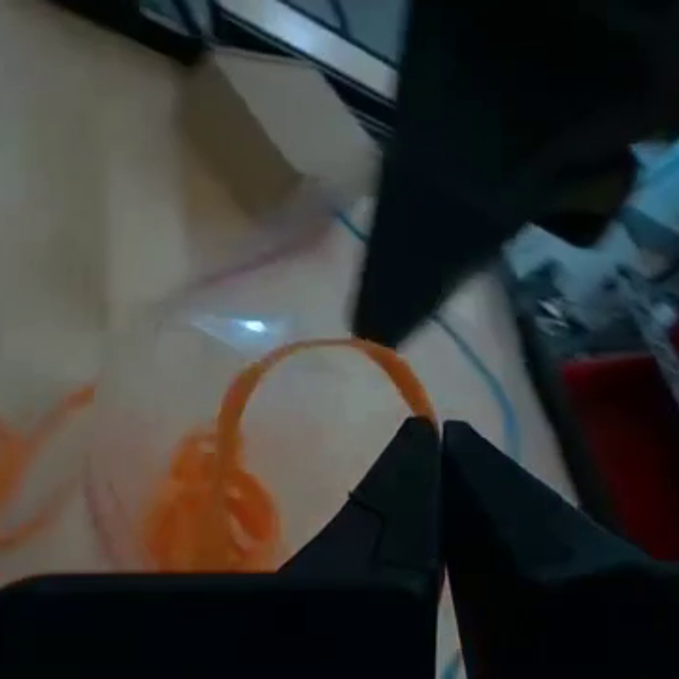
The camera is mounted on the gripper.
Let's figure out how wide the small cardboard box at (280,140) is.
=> About 12.2 cm
